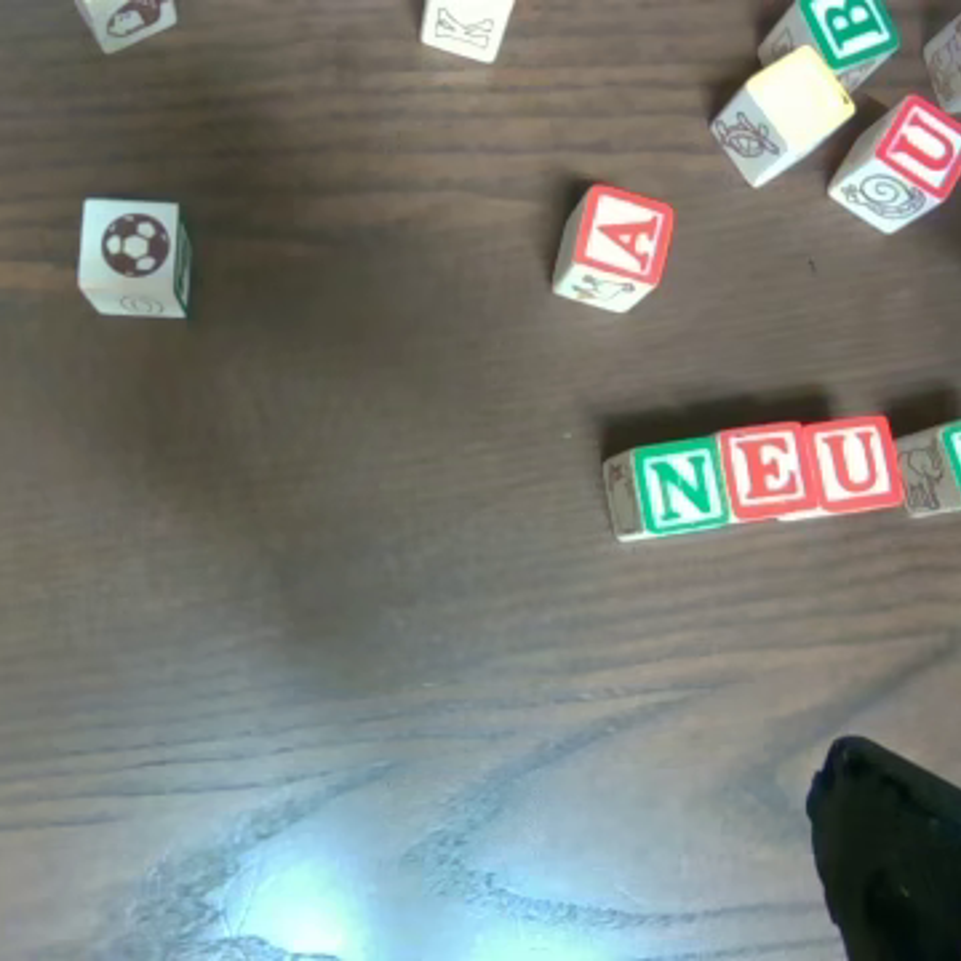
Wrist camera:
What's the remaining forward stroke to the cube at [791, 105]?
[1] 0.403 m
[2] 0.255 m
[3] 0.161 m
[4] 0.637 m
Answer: 2
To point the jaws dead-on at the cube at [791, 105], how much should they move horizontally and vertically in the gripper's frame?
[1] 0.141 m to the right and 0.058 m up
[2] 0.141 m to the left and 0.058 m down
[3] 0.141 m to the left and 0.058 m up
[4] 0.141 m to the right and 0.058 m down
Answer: 1
